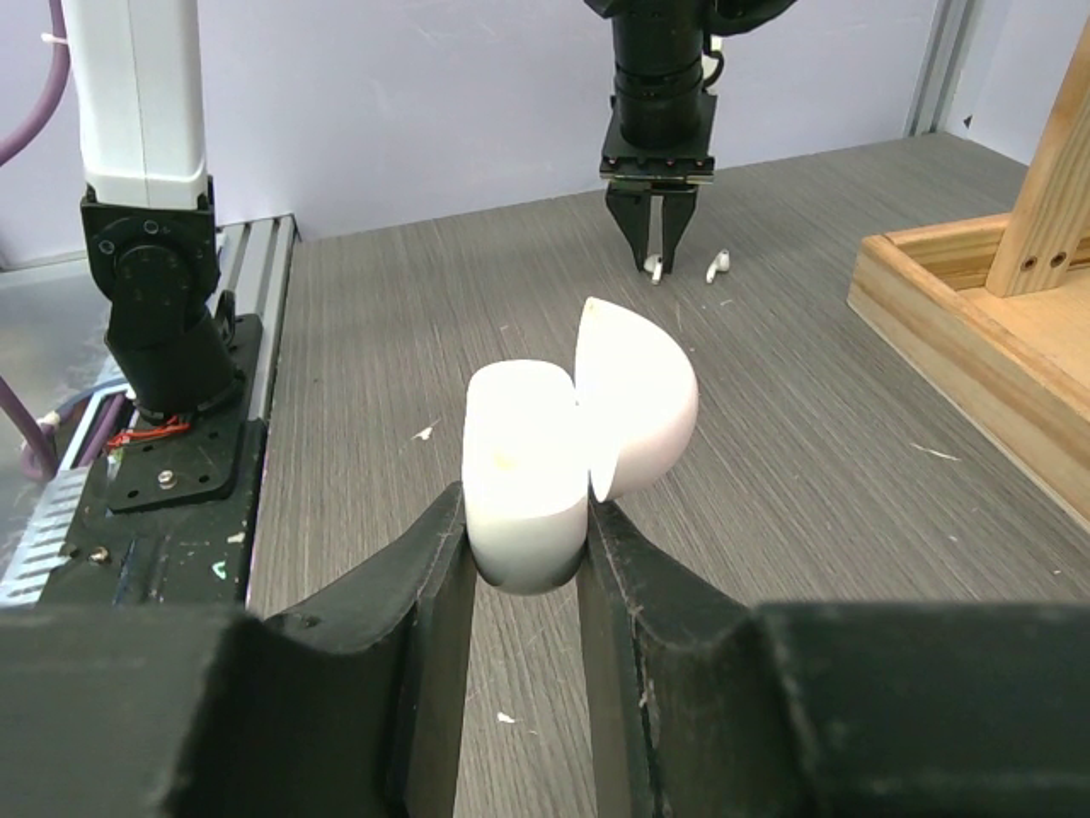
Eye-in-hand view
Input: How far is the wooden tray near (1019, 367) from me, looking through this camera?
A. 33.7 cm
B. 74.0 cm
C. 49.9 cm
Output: A. 33.7 cm
